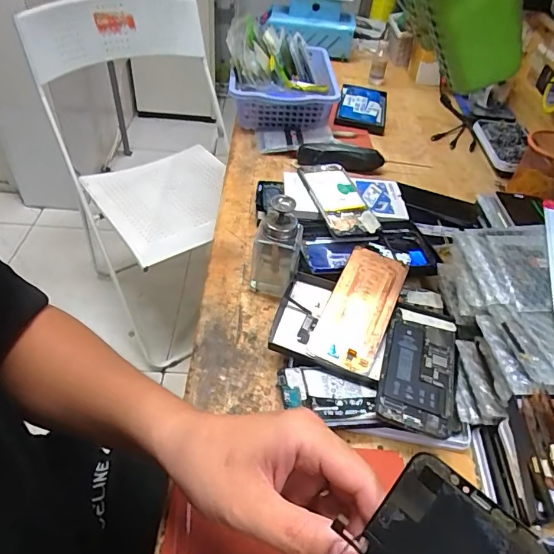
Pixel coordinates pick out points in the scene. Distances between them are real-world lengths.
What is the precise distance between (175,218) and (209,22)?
134.7 centimetres

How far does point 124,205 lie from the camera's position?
3.616ft

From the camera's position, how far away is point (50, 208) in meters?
1.515

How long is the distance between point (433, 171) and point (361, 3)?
3.698 ft

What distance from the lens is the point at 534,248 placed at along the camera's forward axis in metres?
0.443

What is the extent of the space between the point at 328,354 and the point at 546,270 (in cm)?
22.6

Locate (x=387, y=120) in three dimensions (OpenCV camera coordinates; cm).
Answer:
(22.5, -31.9, 91.0)

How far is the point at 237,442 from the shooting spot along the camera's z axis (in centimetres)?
25.4

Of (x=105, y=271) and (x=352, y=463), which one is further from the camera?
(x=105, y=271)

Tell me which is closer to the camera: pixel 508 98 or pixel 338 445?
pixel 338 445

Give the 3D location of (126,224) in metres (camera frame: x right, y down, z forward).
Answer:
(-0.356, -0.124, 1.056)

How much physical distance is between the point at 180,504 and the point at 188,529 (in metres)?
0.020

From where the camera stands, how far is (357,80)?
105.1 cm

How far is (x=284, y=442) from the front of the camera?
24.9cm

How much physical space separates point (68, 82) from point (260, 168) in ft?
4.613

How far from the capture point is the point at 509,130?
2.767ft

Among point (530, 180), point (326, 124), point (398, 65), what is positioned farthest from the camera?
point (398, 65)

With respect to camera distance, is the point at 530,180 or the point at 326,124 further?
the point at 326,124

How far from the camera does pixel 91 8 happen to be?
0.937m

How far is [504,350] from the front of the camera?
16.00 inches

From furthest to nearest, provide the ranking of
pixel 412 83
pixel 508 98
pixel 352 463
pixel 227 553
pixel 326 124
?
1. pixel 412 83
2. pixel 508 98
3. pixel 326 124
4. pixel 227 553
5. pixel 352 463

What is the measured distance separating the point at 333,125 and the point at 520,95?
384 millimetres

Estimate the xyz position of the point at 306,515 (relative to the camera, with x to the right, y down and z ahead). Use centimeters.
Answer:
(1.5, 12.7, 23.6)
